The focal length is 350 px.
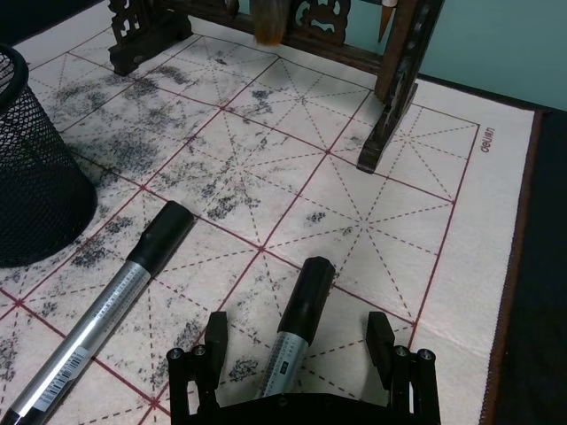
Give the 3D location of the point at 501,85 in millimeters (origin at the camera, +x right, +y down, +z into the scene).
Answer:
(211, -122, 330)

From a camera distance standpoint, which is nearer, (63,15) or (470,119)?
(470,119)

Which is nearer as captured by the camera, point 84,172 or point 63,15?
point 84,172

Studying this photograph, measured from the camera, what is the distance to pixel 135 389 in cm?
17.1

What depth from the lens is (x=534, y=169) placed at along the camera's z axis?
26.5 cm

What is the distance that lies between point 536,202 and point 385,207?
0.109 meters

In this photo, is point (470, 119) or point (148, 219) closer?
point (148, 219)

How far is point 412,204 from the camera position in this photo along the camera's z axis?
0.243 m

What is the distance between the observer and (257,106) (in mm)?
305

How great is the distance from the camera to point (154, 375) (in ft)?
0.575

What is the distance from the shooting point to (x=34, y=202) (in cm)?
19.0

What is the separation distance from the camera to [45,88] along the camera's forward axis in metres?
0.318

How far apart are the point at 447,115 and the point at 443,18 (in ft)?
0.301

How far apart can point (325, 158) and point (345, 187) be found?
3.1cm

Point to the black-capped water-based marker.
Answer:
(309, 283)

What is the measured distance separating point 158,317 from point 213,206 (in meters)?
0.081

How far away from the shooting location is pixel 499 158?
273mm

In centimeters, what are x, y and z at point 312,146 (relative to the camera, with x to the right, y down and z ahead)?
(2.5, -5.2, 27.6)
